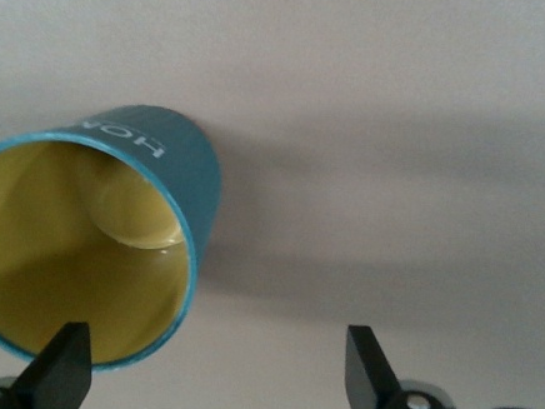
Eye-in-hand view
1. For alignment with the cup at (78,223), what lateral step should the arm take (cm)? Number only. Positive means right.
-7.3
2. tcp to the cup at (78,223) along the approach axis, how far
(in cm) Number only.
7.2
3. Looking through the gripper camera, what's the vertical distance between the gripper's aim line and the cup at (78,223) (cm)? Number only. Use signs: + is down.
-2.3
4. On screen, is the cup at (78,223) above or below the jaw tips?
above
